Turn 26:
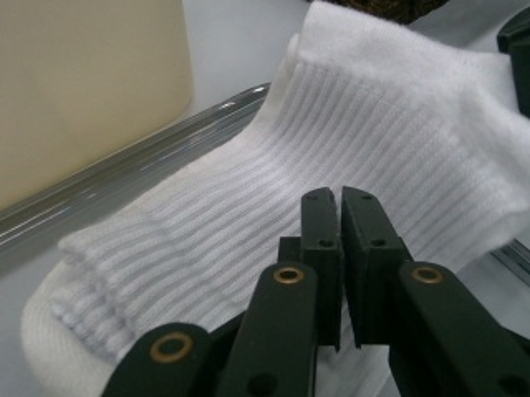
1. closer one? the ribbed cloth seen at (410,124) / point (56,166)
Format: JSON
{"result": "ribbed cloth seen at (410,124)"}
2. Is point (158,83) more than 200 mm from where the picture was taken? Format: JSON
{"result": false}
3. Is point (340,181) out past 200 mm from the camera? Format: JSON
{"result": false}
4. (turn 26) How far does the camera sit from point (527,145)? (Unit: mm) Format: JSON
{"result_mm": 77}
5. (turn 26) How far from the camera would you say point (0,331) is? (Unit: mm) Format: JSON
{"result_mm": 113}
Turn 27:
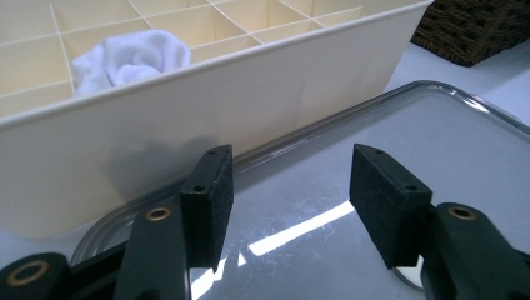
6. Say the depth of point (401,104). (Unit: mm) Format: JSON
{"result_mm": 223}
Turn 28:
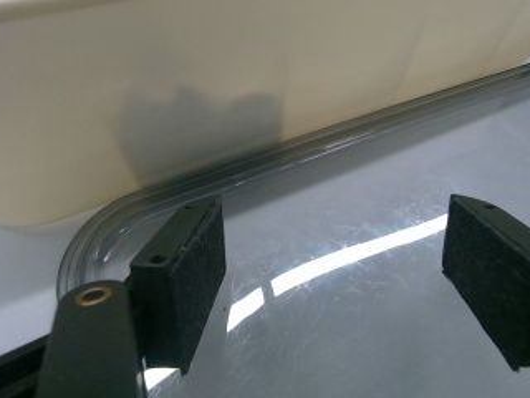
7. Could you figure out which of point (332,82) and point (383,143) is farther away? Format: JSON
{"result": "point (383,143)"}
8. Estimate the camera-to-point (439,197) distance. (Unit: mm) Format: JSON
{"result_mm": 138}
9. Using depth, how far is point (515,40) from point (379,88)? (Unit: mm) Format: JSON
{"result_mm": 82}
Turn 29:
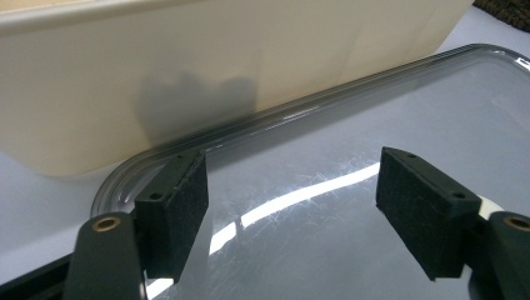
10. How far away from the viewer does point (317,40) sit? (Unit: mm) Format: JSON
{"result_mm": 129}
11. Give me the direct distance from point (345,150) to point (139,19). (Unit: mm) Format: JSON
{"result_mm": 112}
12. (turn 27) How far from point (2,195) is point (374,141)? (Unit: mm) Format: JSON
{"result_mm": 203}
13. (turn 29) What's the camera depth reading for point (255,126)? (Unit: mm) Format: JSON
{"result_mm": 150}
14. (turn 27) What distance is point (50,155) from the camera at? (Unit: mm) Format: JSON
{"result_mm": 104}
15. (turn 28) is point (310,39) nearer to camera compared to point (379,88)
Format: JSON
{"result": true}
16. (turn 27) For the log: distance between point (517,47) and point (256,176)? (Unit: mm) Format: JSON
{"result_mm": 341}
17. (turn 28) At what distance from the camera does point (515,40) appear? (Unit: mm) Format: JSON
{"result_mm": 164}
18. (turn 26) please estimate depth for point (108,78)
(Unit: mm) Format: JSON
{"result_mm": 120}
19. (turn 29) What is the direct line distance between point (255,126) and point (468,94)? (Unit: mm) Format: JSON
{"result_mm": 149}
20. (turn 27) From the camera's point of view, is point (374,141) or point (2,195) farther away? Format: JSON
{"result": "point (374,141)"}
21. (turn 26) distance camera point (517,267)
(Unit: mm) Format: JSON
{"result_mm": 116}
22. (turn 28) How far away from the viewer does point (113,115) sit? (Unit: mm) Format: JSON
{"result_mm": 106}
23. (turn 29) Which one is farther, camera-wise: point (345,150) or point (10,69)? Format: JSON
{"result": "point (345,150)"}
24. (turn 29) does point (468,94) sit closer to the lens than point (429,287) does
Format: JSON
{"result": false}
